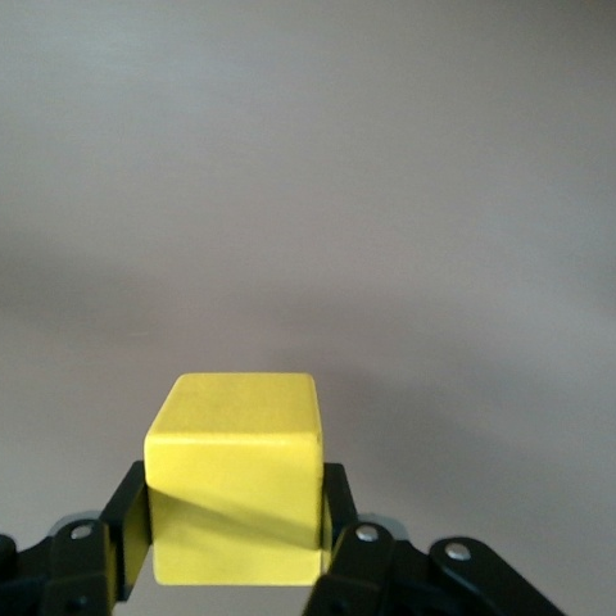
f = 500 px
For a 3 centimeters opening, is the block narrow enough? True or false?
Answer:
false
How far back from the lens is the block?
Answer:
The z-distance from the camera to the block is 13.6 centimeters.
